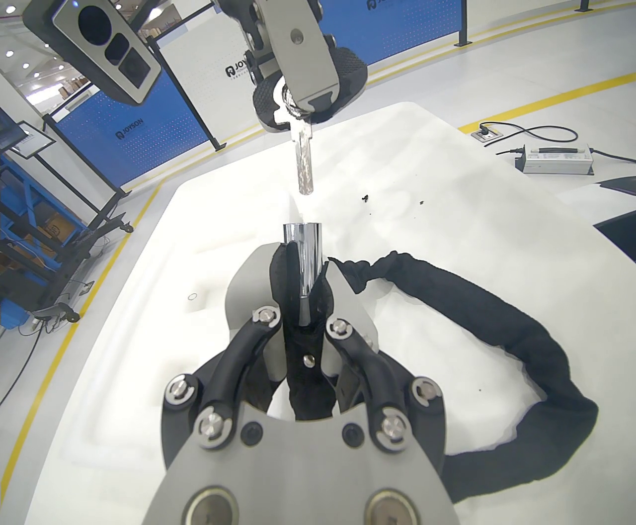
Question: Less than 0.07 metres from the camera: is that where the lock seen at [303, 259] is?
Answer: no

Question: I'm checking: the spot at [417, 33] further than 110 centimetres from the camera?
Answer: yes

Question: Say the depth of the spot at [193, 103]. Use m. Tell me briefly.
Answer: Along the camera's viewing axis, the spot at [193, 103] is 2.619 metres out.

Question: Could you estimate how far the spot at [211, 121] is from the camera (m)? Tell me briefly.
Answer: The spot at [211, 121] is at a depth of 2.802 metres.

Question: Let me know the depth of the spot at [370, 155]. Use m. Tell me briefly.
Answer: The spot at [370, 155] sits 0.413 metres from the camera.

